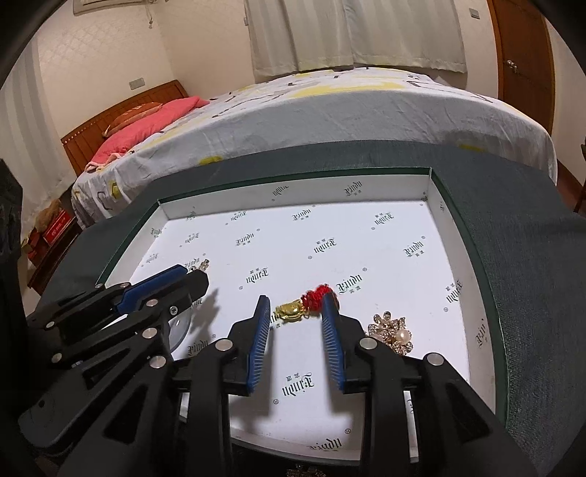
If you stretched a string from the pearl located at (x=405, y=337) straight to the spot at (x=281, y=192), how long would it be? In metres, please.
Around 0.174 metres.
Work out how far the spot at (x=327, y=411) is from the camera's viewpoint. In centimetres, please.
It's 9.7 centimetres away.
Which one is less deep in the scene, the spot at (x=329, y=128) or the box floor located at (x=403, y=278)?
That's the box floor located at (x=403, y=278).
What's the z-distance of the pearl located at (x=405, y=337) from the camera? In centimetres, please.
Approximately 10.8 centimetres.
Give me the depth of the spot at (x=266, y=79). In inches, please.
Somewhere near 57.3 inches.
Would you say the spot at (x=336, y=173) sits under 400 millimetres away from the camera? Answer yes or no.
Yes.
